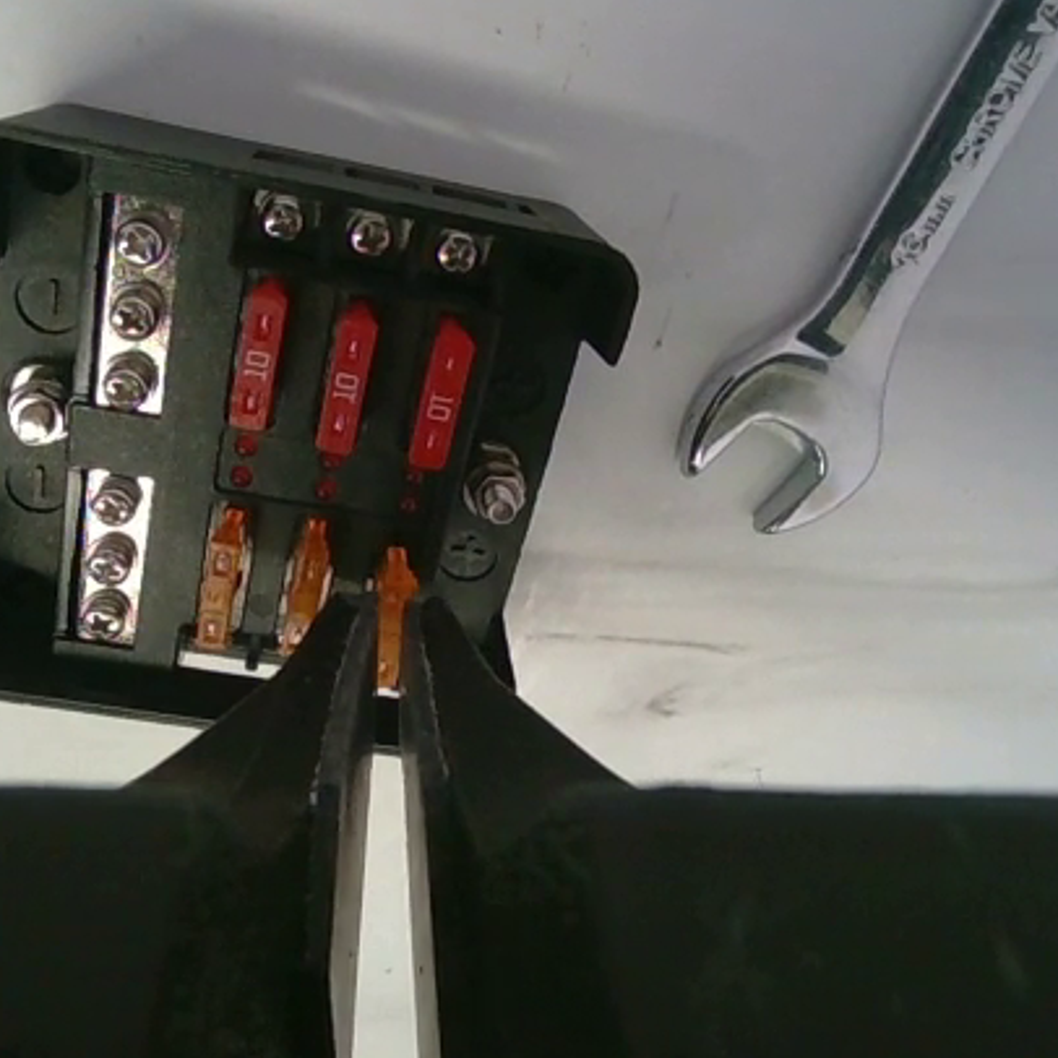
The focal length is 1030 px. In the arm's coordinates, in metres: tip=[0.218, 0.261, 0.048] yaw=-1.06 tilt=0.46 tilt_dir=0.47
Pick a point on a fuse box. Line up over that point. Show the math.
Fuse box: at (280, 371)
Where the gripper would land: (368, 585)
Error right in the picture ≈ -0.011 m
Error up in the picture ≈ 0.036 m
Picture right, in the arm's axes = (cos(yaw), sin(yaw)) = (cos(-1.06), sin(-1.06)) = (0.489, -0.872)
Picture up, in the arm's axes = (-sin(yaw), cos(yaw)) = (0.872, 0.489)
Move = error right × picture right + error up × picture up = -0.011 × (0.489, -0.872) + 0.036 × (0.872, 0.489) = (0.026, 0.027) m
Target = tip + move = (0.218, 0.261) + (0.026, 0.027) = (0.244, 0.288) m
Distance to move = √(0.026² + 0.027²) = 0.037 m
Lined up before the move (within 0.02 m)? 0.037 ≥ 0.02, so no
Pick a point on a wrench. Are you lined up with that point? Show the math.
Wrench: at (811, 384)
Where the gripper would land: (368, 585)
Error right in the picture ≈ 0.072 m
Error up in the picture ≈ 0.025 m
Picture right, in the arm's axes = (cos(yaw), sin(yaw)) = (cos(-1.06), sin(-1.06)) = (0.489, -0.872)
Picture up, in the arm's axes = (-sin(yaw), cos(yaw)) = (0.872, 0.489)
Move = error right × picture right + error up × picture up = 0.072 × (0.489, -0.872) + 0.025 × (0.872, 0.489) = (0.057, -0.051) m
Target = tip + move = (0.218, 0.261) + (0.057, -0.051) = (0.275, 0.210) m
Distance to move = √(0.057² + (-0.051)²) = 0.076 m
Lined up (within 0.02 m)? 0.076 ≥ 0.02, so no
